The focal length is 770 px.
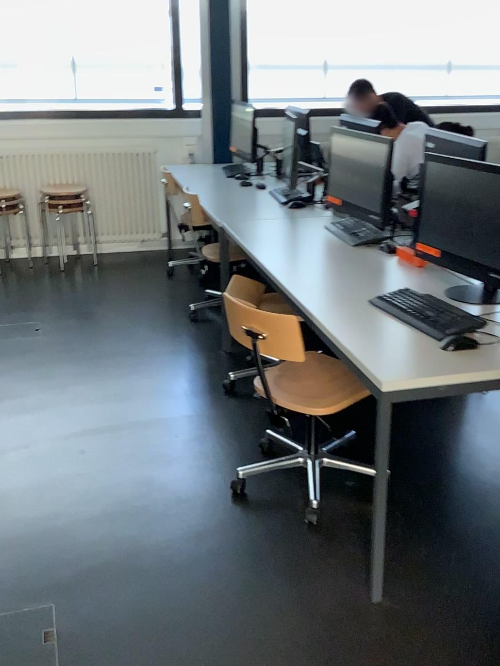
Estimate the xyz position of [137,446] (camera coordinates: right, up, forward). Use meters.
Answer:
(-0.47, -0.47, 3.23)

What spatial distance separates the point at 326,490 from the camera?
9.50ft

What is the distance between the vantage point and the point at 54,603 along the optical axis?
2.32 m

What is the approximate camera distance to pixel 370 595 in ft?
7.60

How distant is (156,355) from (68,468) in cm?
121

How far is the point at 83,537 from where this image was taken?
2.63 meters

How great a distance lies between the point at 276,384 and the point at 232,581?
0.69 m

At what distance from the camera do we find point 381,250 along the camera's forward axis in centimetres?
347

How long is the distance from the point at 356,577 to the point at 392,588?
0.39 ft

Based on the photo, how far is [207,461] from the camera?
3.12 metres

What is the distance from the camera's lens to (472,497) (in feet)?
9.31

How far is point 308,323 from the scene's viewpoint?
2.51m

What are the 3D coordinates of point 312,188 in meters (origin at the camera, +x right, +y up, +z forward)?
(0.35, 0.81, 4.36)

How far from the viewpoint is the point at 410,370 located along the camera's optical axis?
2101mm

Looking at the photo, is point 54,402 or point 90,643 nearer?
point 90,643

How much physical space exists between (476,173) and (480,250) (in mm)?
262

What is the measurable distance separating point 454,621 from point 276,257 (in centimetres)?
167

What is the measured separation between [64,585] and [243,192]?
9.15 ft

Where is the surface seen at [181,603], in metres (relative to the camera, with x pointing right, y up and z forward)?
(-0.21, -0.81, 2.32)
